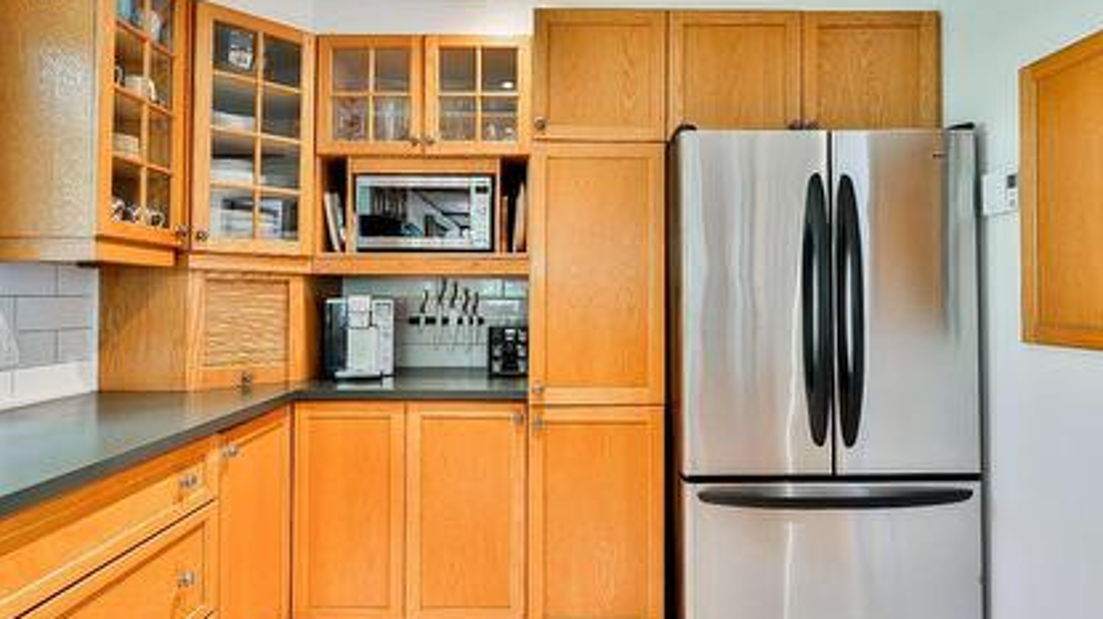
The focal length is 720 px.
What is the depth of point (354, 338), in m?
2.812
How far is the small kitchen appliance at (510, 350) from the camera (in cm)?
298.8
